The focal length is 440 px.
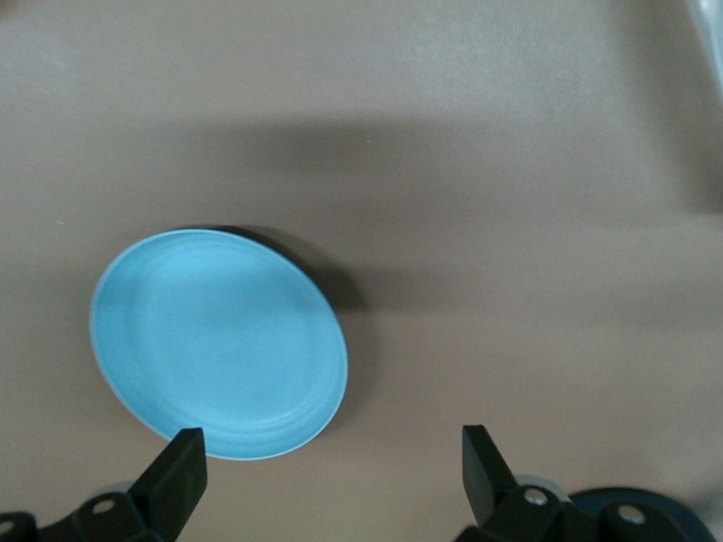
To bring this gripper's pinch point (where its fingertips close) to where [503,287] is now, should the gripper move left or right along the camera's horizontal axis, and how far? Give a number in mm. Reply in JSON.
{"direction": "right", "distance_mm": 109}

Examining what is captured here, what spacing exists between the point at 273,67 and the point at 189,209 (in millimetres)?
117

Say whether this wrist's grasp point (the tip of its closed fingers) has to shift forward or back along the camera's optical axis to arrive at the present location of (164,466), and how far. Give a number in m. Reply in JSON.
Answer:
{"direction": "back", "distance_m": 0.042}

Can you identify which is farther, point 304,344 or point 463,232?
point 304,344

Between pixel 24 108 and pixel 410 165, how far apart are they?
0.273 metres

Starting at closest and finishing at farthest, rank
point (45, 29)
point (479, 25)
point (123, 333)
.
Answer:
point (479, 25)
point (45, 29)
point (123, 333)

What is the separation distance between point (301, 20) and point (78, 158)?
0.620 ft

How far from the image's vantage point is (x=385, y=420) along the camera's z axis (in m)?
0.364

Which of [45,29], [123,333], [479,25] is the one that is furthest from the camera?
[123,333]

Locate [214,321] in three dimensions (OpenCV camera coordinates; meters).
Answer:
(-0.119, 0.038, 0.346)

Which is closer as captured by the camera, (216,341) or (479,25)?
(479,25)

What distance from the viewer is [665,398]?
1.066 ft

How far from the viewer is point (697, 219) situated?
0.909ft

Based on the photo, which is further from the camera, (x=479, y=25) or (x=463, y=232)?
(x=463, y=232)

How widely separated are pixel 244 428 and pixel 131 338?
12.0 centimetres

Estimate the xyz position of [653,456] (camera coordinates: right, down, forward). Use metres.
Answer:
(0.230, 0.147, 0.345)

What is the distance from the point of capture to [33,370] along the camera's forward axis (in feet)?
1.285

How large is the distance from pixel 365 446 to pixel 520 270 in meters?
0.200

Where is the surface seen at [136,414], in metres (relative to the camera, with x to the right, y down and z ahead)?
(-0.191, 0.119, 0.363)

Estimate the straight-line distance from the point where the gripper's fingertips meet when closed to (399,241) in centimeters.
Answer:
16.8

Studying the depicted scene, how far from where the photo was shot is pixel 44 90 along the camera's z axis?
298mm

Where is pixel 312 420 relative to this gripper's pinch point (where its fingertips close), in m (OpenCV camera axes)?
(-0.031, 0.060, 0.190)

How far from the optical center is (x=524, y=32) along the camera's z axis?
0.251 meters

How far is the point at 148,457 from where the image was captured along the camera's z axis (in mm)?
413

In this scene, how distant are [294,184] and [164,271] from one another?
0.126 meters

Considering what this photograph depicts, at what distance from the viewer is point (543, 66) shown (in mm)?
256

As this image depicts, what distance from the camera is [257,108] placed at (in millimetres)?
285
